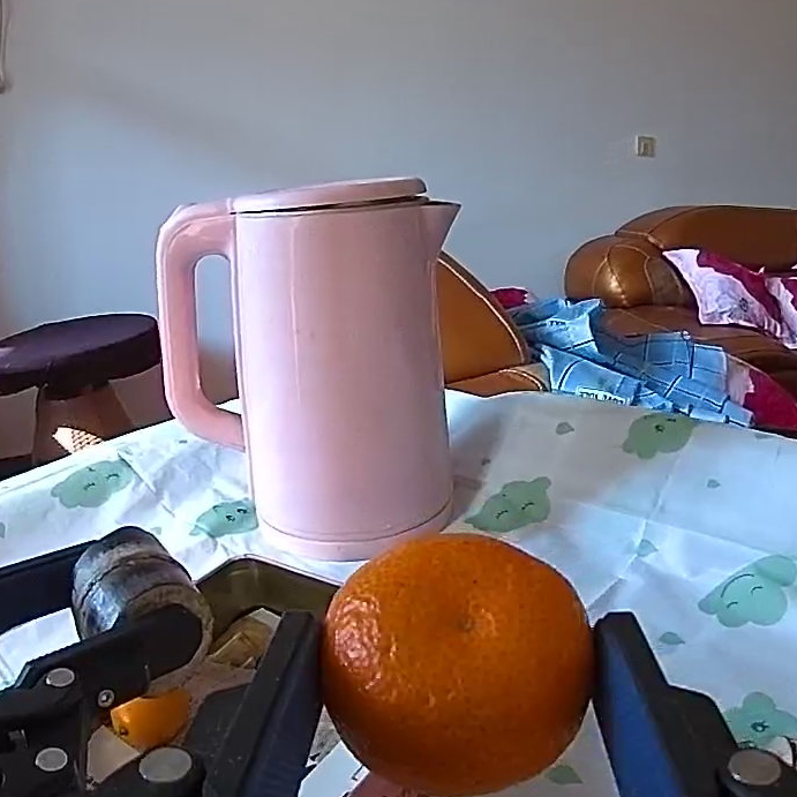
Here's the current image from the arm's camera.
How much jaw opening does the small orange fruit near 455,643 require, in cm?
4.3 centimetres
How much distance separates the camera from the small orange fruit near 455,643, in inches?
4.2 inches
